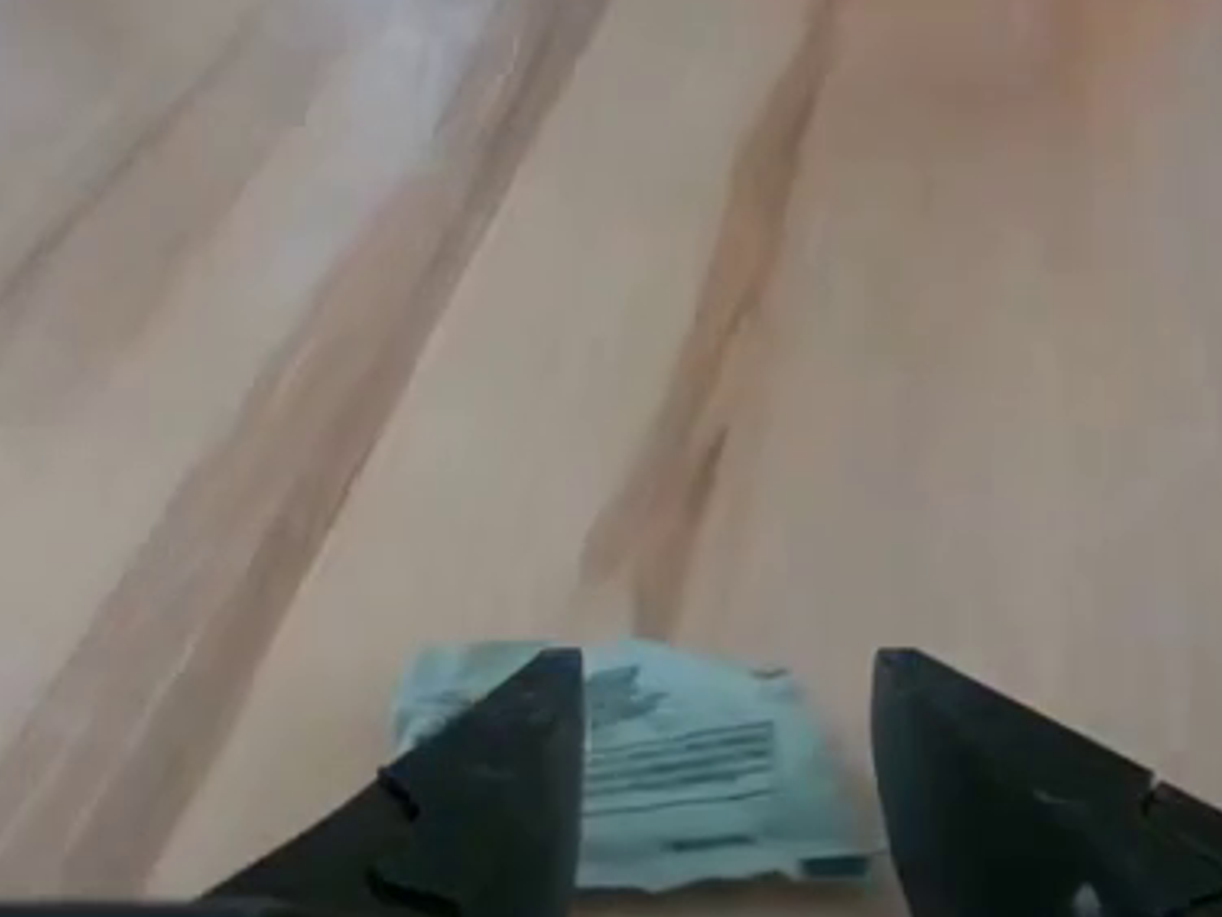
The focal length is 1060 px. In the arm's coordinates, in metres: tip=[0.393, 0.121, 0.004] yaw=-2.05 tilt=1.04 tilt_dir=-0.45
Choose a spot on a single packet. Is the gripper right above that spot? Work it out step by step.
Single packet: at (667, 772)
Going straight down, the gripper lands at: (723, 735)
Error right in the picture ≈ -0.007 m
Error up in the picture ≈ -0.005 m
Picture right, in the arm's axes = (cos(yaw), sin(yaw)) = (cos(-2.05), sin(-2.05)) = (-0.461, -0.887)
Picture up, in the arm's axes = (-sin(yaw), cos(yaw)) = (0.887, -0.461)
Move = error right * picture right + error up * picture up = -0.007 * (-0.461, -0.887) + (-0.005) * (0.887, -0.461) = (-0.001, 0.009) m
New position = tip + move = (0.393, 0.121) + (-0.001, 0.009) = (0.392, 0.130) m
Distance to move = sqrt((-0.001)^2 + 0.009^2) = 0.009 m
Lined up (within 0.02 m)? 0.009 < 0.02, so yes
